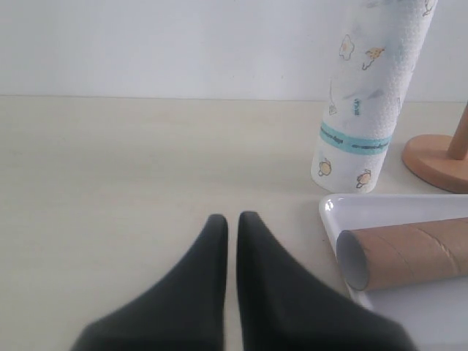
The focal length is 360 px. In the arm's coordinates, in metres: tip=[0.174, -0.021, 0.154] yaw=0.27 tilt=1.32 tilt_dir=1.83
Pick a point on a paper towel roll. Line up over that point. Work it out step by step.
Paper towel roll: at (366, 95)
Going straight down, the gripper lands: below the picture
Error right in the picture ≈ 0.140 m
Error up in the picture ≈ 0.265 m
Picture right, in the arm's axes = (cos(yaw), sin(yaw)) = (cos(0.27), sin(0.27)) = (0.964, 0.267)
Picture up, in the arm's axes = (-sin(yaw), cos(yaw)) = (-0.267, 0.964)
Move = error right · picture right + error up · picture up = 0.140 · (0.964, 0.267) + 0.265 · (-0.267, 0.964) = (0.064, 0.293) m
Target = tip + move = (0.174, -0.021) + (0.064, 0.293) = (0.238, 0.272) m
Length of the move = √(0.064² + 0.293²) = 0.300 m
Lined up before the move (within 0.02 m)? 0.300 ≥ 0.02, so no
